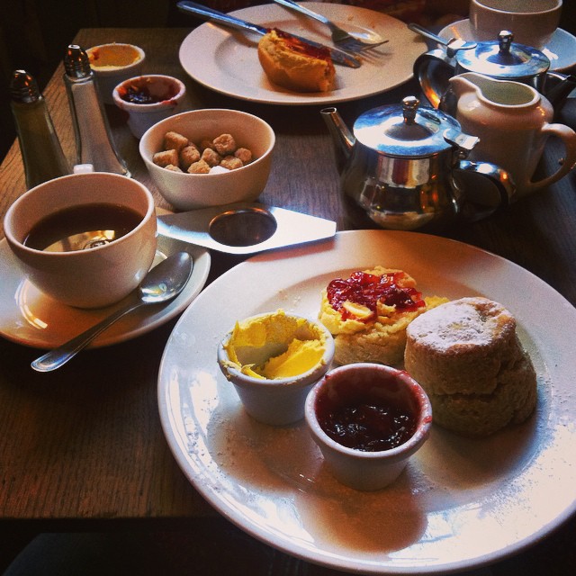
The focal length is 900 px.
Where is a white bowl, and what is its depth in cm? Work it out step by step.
Pixel: (211, 183)
Opposite edges: (147, 165), (271, 152)
Span in the image = √((271 - 147)² + (165 - 152)²) = 125 px
Physical span ≈ 9.4 cm
Distance = focal length × physical span / span in the image = 900 × 9.4 / 125 = 67.7 cm
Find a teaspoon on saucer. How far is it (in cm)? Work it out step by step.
Pixel: (148, 293)
Opposite edges: (38, 371), (191, 261)
Span in the image = √((191 - 38)² + (371 - 261)²) = 188 px
Physical span ≈ 12.5 cm
Distance = focal length × physical span / span in the image = 900 × 12.5 / 188 = 59.8 cm
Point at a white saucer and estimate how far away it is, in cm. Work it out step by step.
Pixel: (552, 51)
Opposite edges: (444, 28), (575, 53)
Span in the image = √((575 - 444)² + (53 - 28)²) = 133 px
Physical span ≈ 12.8 cm
Distance = focal length × physical span / span in the image = 900 × 12.8 / 133 = 86.6 cm
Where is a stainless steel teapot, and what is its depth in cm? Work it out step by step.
Pixel: (414, 166)
Opposite edges: (320, 112), (508, 202)
Span in the image = √((508 - 320)² + (202 - 112)²) = 208 px
Physical span ≈ 14.9 cm
Distance = focal length × physical span / span in the image = 900 × 14.9 / 208 = 64.5 cm
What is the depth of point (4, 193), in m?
0.72
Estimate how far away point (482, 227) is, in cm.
68.1
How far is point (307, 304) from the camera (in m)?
0.62
